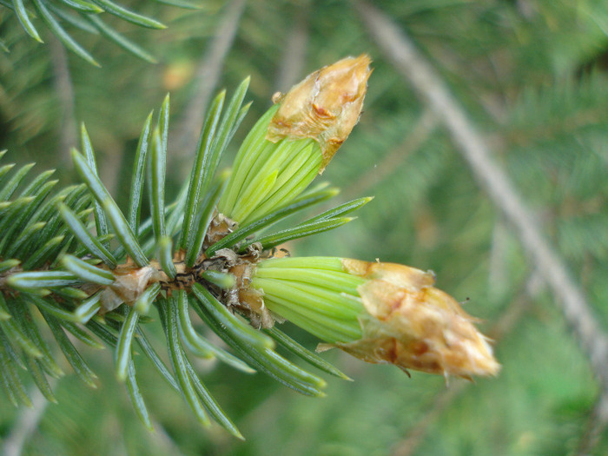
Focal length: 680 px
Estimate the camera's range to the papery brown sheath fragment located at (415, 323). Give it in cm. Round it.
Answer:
approximately 6 cm
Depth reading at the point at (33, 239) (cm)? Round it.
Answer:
approximately 7 cm
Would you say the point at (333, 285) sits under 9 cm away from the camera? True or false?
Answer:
true
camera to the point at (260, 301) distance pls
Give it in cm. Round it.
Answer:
approximately 7 cm
